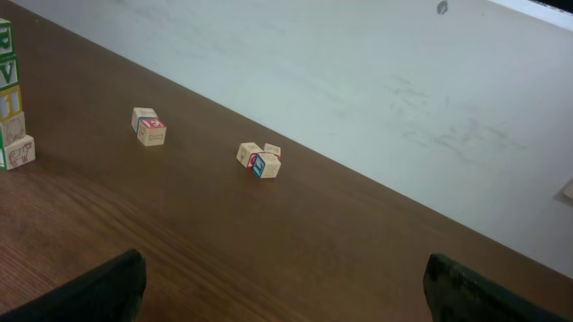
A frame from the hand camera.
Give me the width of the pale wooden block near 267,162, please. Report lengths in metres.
0.042
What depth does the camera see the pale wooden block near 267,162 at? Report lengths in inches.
18.1
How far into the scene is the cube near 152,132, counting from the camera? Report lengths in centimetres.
42.9
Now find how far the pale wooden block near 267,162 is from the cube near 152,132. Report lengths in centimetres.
17.6
